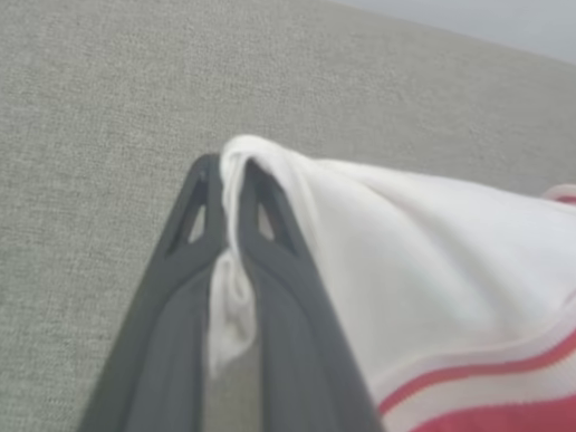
measured depth of the surface at (199,289)	0.074 m
proximity winner the surface at (16,261) vs the surface at (250,102)	the surface at (16,261)
the surface at (169,83) vs the surface at (54,284) farther	the surface at (169,83)
depth of the surface at (554,10)	0.596 m
